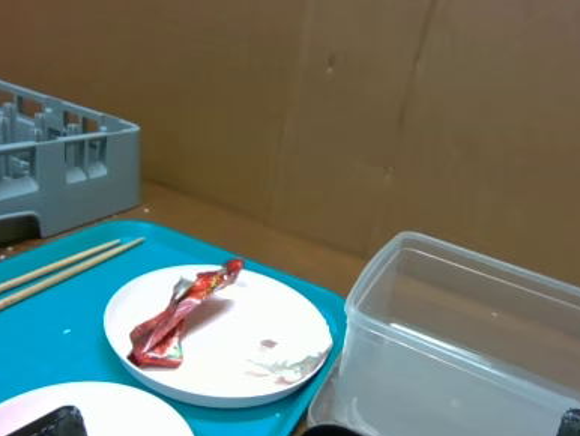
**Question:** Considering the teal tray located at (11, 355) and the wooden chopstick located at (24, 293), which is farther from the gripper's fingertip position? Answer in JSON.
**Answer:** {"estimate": "wooden chopstick"}

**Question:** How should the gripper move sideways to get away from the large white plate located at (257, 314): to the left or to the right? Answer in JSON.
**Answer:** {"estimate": "right"}

